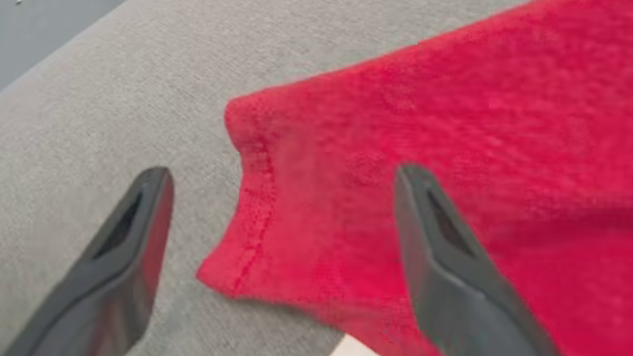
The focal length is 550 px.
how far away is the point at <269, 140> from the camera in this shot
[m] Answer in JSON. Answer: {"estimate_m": 0.185}
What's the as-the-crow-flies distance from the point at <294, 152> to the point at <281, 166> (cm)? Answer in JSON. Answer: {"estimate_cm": 0.8}
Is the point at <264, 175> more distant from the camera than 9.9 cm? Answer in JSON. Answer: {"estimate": true}
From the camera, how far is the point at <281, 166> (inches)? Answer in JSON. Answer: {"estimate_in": 7.3}
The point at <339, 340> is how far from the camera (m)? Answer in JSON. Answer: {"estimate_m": 0.171}
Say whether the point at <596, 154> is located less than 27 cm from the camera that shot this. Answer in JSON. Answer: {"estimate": true}
